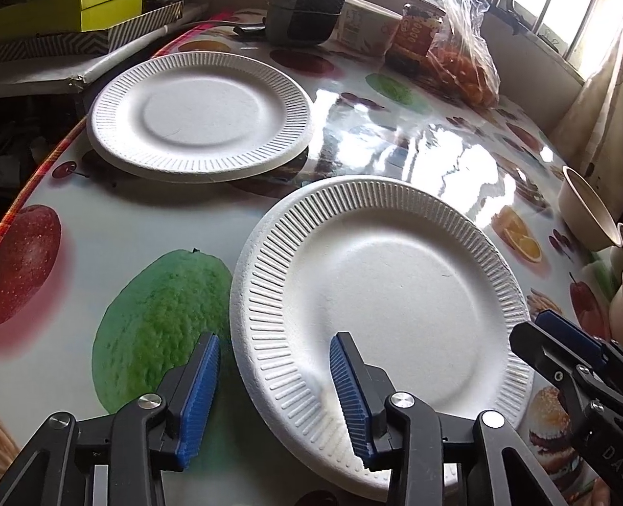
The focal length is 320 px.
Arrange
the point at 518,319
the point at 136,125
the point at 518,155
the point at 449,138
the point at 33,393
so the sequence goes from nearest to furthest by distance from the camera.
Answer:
the point at 33,393 < the point at 518,319 < the point at 136,125 < the point at 449,138 < the point at 518,155

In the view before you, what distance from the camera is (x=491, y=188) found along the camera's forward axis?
0.281 metres

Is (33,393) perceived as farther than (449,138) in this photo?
No

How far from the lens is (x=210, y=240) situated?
15.7cm

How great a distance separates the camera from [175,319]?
128 millimetres

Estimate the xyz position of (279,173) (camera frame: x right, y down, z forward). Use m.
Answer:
(-0.020, -0.052, 0.201)

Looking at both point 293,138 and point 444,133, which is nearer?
point 293,138

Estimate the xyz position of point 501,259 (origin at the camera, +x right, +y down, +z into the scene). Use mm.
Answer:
(126, 4, 180)

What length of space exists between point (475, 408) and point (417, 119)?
0.982ft

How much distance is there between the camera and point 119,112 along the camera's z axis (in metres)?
0.186

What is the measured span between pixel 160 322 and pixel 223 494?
0.079 meters

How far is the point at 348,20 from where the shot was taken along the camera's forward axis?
1.345ft

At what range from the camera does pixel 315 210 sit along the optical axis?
0.525 feet

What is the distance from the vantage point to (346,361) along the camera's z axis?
0.101 m

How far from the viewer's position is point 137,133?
0.184m

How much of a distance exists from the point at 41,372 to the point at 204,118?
0.198m

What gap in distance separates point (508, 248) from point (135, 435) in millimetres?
275

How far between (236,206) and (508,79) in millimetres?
837

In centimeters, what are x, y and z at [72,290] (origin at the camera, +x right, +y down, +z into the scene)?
(-11.5, 1.8, 11.9)

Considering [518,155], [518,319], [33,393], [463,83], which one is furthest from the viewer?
[463,83]

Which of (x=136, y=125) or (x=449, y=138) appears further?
(x=449, y=138)

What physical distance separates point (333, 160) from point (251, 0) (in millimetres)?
594

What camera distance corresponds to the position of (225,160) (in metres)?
0.183
